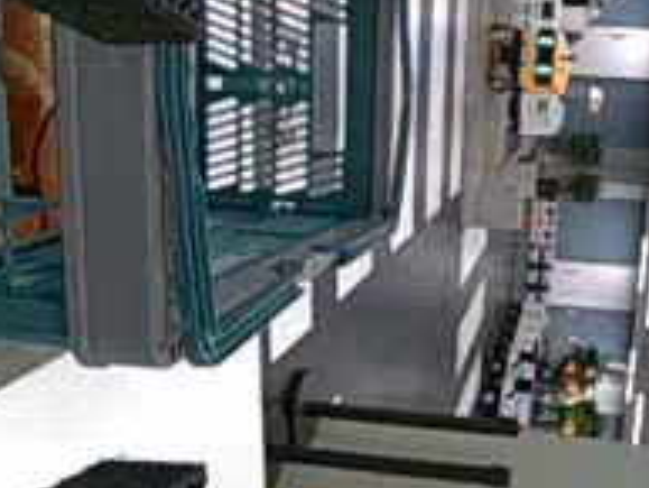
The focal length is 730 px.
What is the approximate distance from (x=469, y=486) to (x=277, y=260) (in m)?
2.593

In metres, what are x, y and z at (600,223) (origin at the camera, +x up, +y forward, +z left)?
(0.327, 11.023, -4.364)

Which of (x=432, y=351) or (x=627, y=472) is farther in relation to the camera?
(x=432, y=351)

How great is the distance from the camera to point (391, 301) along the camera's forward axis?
14.263ft

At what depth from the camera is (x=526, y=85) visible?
6.697 m

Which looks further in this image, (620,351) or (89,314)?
(620,351)

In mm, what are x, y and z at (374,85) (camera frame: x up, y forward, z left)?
(108, 504, -36)

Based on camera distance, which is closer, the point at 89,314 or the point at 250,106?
the point at 89,314

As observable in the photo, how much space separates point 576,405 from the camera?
10011 millimetres

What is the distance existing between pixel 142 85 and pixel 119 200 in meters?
0.037

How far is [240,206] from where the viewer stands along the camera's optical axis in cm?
55.5

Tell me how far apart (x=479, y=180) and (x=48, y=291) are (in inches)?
264.38

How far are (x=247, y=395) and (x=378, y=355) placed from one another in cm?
353.6

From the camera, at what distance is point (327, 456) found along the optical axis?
2.562 metres

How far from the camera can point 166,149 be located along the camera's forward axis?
248 millimetres

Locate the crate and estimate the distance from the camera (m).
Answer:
(126,190), 0.251 m

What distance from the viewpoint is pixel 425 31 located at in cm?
457.7

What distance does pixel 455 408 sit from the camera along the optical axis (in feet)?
23.463
